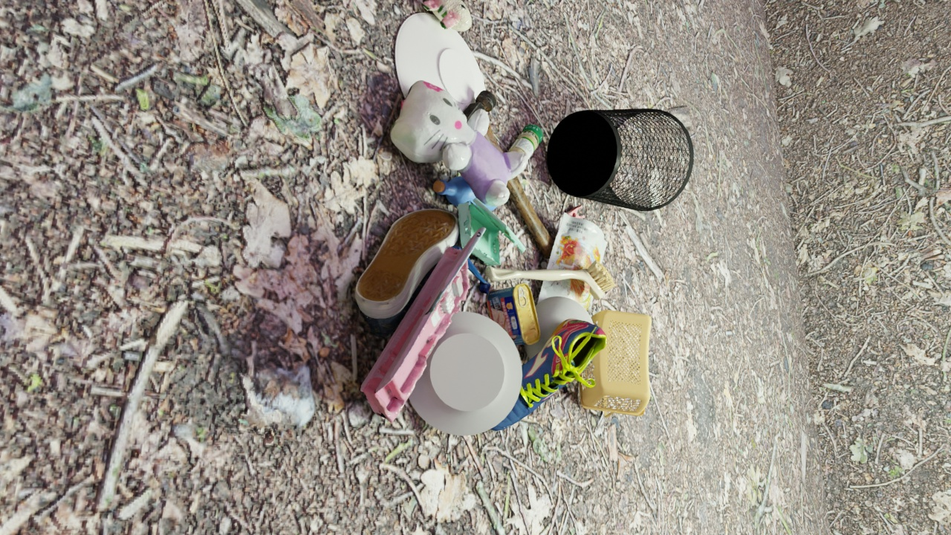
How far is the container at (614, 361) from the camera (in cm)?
130.6
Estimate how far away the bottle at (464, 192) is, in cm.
107.4
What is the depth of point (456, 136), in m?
0.972
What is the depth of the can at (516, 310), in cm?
111.2
